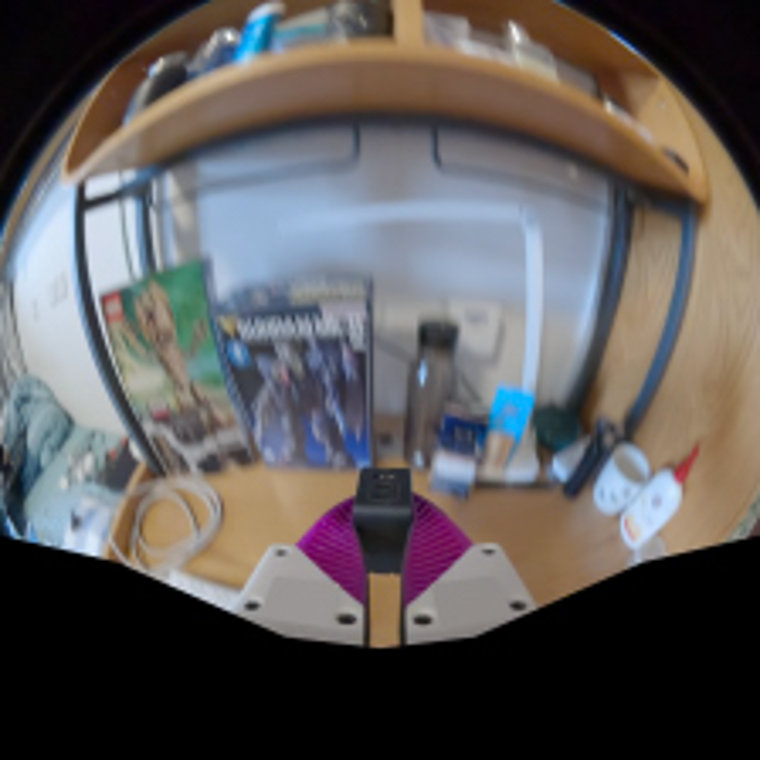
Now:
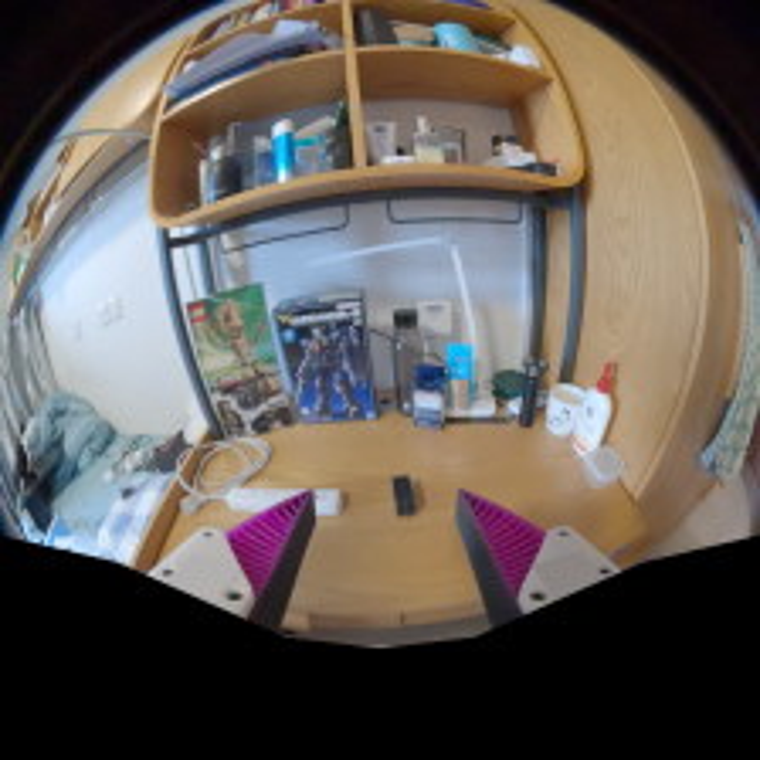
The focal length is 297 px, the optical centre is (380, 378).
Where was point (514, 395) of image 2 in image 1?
[558, 447]
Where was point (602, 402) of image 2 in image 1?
[672, 491]
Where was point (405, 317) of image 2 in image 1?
[438, 337]
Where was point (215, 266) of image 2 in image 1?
[156, 227]
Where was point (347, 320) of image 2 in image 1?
[338, 337]
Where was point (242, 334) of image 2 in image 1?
[172, 342]
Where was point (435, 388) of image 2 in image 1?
[470, 451]
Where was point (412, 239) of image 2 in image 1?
[454, 204]
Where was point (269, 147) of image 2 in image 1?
[236, 39]
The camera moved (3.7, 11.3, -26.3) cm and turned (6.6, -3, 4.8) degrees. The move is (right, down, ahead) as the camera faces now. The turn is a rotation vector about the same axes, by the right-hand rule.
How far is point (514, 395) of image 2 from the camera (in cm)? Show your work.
Match in image 1: (558, 447)
Lens distortion: too large to triangulate
Estimated depth ≈ 71.2 cm
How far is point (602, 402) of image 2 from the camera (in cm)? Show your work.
Match in image 1: (672, 491)
Lens distortion: too large to triangulate
Estimated depth ≈ 44.4 cm
